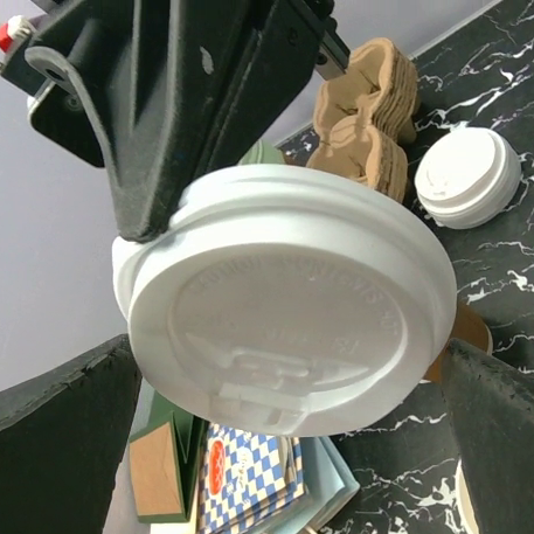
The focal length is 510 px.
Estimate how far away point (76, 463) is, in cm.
10.5
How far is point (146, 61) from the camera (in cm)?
13.0
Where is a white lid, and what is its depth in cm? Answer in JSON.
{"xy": [288, 295], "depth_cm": 11.5}
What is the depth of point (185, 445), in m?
0.516
